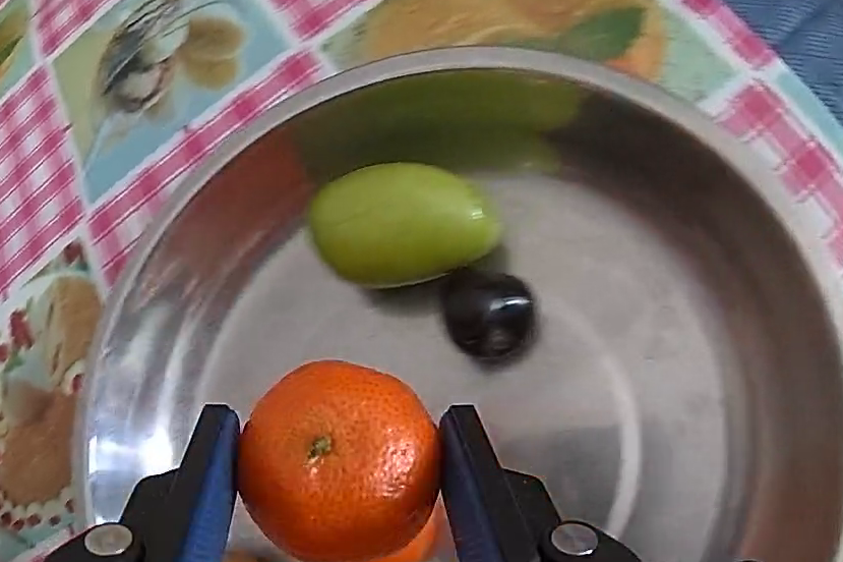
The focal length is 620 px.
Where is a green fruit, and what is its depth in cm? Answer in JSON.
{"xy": [400, 222], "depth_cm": 17.0}
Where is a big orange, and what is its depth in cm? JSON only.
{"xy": [338, 447], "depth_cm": 10.3}
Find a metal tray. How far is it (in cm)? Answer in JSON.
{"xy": [688, 401], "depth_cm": 14.9}
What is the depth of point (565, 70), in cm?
16.1
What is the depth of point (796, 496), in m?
0.12
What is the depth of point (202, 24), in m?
0.27
